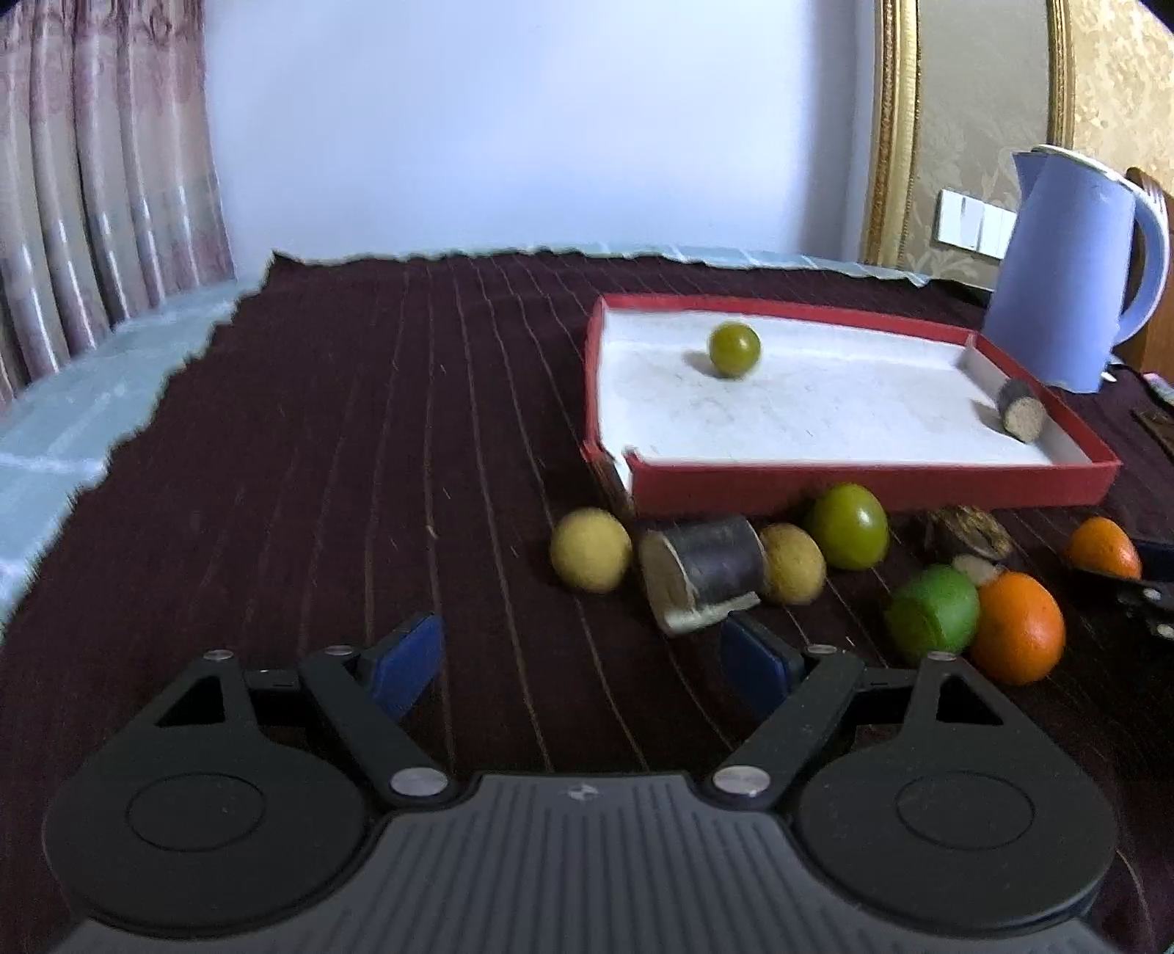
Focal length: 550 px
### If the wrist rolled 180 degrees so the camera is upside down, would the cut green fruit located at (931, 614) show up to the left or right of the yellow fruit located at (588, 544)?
left

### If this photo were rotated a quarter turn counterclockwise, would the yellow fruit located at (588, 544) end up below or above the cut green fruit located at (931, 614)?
below

